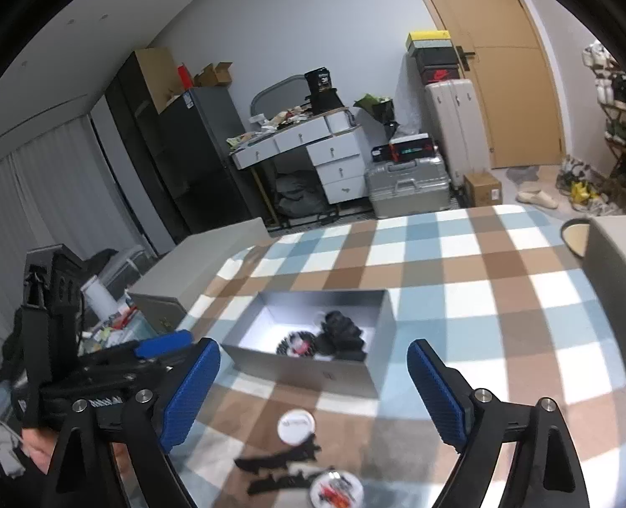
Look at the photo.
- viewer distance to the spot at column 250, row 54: 172.5 cm
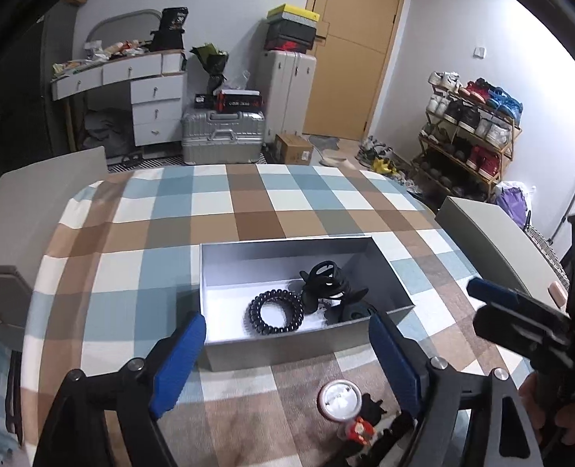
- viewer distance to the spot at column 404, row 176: 166.7 cm
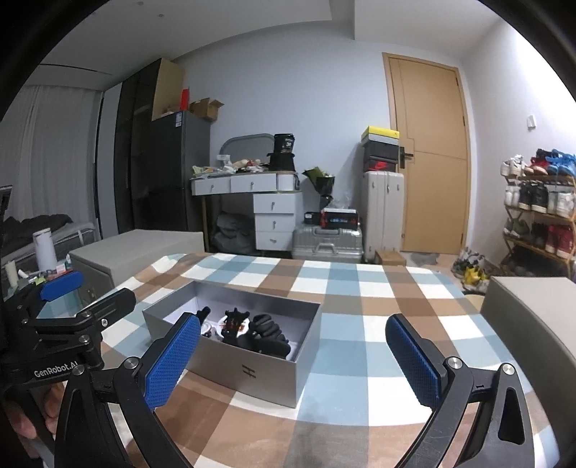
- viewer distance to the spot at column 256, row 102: 190.7 cm
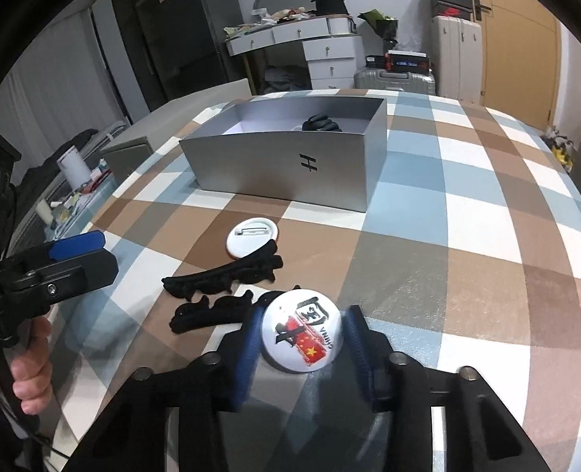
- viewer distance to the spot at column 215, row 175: 22.8 cm
